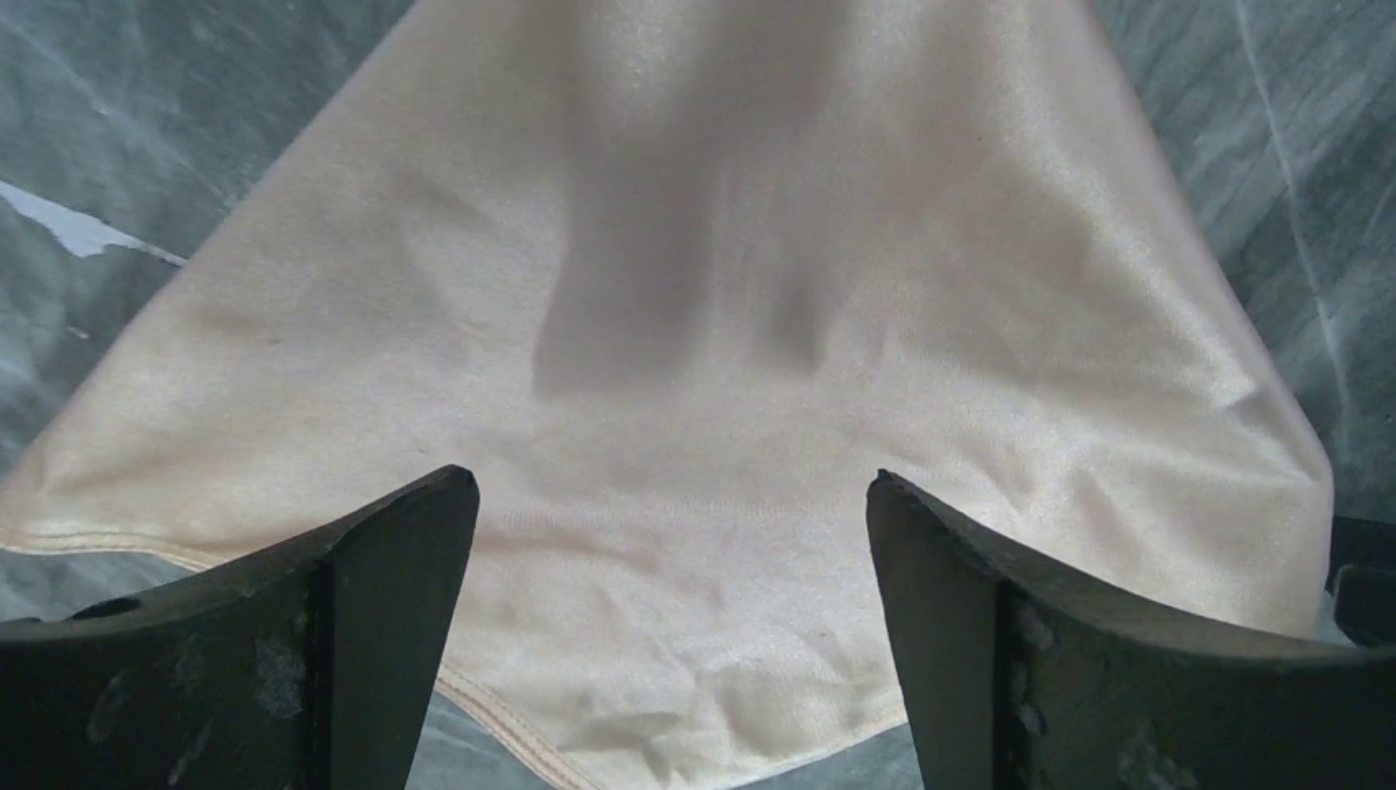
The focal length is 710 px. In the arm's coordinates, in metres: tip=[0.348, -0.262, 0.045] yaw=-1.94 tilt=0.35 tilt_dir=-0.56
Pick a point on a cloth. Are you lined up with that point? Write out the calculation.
Cloth: pixel (675, 259)
Going straight down, the gripper lands at: (664, 406)
Gap right in the picture ≈ 0.004 m
Gap up in the picture ≈ 0.038 m
Picture right, in the arm's axes = (cos(yaw), sin(yaw)) = (cos(-1.94), sin(-1.94)) = (-0.361, -0.933)
Picture up, in the arm's axes = (-sin(yaw), cos(yaw)) = (0.933, -0.361)
Move = gap right * picture right + gap up * picture up = 0.004 * (-0.361, -0.933) + 0.038 * (0.933, -0.361) = (0.034, -0.017) m
Goal = tip + move = (0.348, -0.262) + (0.034, -0.017) = (0.382, -0.279) m
Length of the move = sqrt(0.034^2 + (-0.017)^2) = 0.038 m
Lined up (within 0.02 m)? 0.038 >= 0.02, so no
